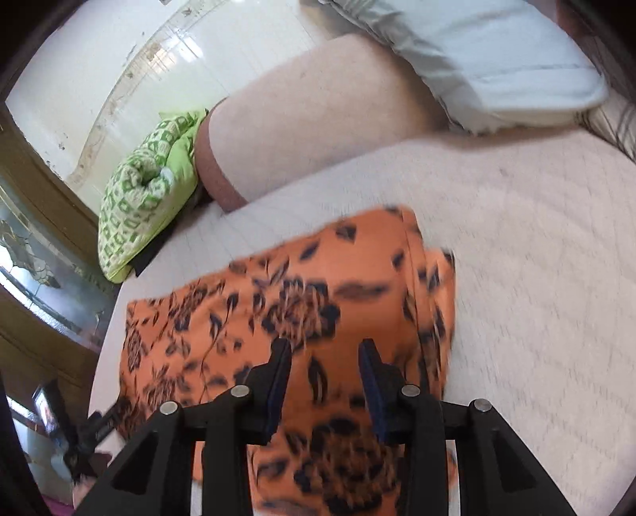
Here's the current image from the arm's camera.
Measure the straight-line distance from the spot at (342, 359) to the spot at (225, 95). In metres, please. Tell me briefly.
Best guess: 0.766 metres.
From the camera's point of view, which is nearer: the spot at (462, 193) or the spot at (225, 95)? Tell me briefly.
Going with the spot at (462, 193).
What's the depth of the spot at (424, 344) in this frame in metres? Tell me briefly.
The depth is 0.127 metres.
